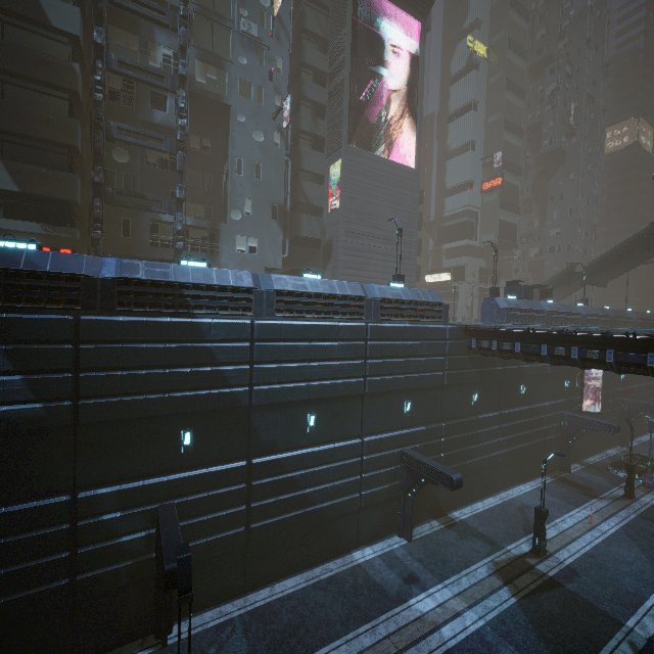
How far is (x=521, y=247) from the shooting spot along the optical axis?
63.0m

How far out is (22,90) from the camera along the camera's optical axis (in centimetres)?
1722

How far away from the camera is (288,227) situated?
28.0m

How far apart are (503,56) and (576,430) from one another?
53720 millimetres

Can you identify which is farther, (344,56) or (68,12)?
(344,56)

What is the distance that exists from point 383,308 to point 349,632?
1416 cm

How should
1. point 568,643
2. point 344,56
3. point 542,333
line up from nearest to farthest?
point 568,643
point 542,333
point 344,56

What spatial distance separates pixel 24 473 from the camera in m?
10.4

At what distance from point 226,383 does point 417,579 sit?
12.9 metres

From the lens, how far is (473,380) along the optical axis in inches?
837

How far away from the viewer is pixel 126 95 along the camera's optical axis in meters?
21.8

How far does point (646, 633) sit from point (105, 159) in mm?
36611

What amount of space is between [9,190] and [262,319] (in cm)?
1533

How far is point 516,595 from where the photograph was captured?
14695 mm

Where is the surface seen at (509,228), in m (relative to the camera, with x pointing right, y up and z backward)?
(28.50, 15.41, -51.09)

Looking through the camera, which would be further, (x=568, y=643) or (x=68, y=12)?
(x=68, y=12)

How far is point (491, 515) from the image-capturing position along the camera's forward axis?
20.7m

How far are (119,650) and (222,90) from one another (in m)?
32.4

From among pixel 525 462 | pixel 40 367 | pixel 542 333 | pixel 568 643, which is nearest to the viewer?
pixel 40 367

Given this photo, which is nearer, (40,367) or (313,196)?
(40,367)

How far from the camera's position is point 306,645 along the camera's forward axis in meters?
12.1

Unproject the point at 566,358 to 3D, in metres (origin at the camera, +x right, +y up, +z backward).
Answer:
(11.73, -1.52, -16.00)

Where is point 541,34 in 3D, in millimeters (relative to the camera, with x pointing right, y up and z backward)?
(38729, 52963, -59156)
